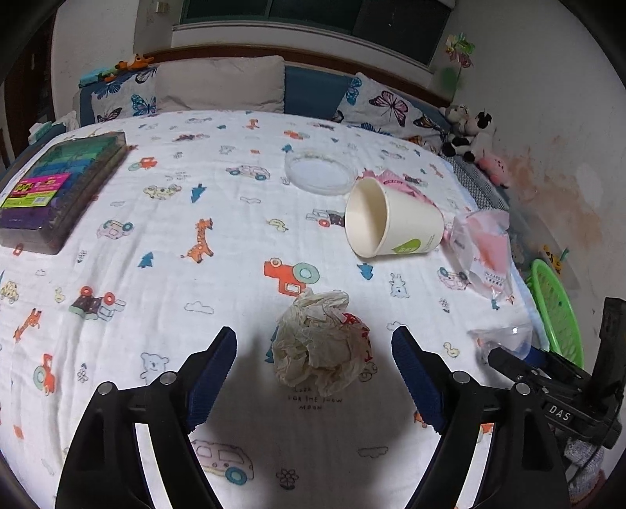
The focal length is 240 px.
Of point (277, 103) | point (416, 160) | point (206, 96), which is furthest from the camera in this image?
point (277, 103)

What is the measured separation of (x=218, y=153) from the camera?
0.287m

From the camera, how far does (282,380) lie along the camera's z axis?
122 millimetres

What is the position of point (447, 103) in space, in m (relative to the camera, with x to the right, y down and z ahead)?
(0.961, -1.161, 1.218)

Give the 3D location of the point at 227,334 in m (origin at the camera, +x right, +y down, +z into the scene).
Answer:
(-0.038, 0.030, 0.101)

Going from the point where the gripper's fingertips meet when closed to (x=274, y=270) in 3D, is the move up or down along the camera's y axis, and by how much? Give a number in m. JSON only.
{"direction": "up", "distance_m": 0.031}

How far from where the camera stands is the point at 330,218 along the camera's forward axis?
24.8 centimetres

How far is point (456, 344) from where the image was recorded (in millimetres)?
188

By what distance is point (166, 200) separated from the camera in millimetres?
218

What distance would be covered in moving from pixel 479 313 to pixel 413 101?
1311 mm

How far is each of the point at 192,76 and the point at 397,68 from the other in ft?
5.028

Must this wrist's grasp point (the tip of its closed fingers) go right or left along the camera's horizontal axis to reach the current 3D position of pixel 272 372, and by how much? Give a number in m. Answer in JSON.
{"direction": "left", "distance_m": 0.026}

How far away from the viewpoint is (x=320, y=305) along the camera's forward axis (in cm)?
13.5

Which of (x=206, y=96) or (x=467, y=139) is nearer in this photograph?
(x=206, y=96)

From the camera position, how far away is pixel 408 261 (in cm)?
23.6

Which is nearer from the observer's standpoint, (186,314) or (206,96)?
(186,314)

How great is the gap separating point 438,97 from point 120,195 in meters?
1.830

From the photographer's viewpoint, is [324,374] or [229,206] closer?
[324,374]

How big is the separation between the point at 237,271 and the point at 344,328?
10.2 centimetres

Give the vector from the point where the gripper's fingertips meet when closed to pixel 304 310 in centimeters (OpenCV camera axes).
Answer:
(-0.4, -1.0, 0.5)

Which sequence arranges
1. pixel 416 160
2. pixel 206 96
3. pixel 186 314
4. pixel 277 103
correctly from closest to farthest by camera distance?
1. pixel 186 314
2. pixel 416 160
3. pixel 206 96
4. pixel 277 103

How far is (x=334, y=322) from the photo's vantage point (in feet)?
0.419

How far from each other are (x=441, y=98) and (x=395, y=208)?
5.675 ft

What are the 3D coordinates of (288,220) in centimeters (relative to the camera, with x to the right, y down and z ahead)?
(-2.3, -4.5, 23.2)

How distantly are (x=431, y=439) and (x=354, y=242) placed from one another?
0.190 m

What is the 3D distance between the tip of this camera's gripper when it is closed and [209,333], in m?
0.074

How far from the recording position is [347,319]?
0.131m
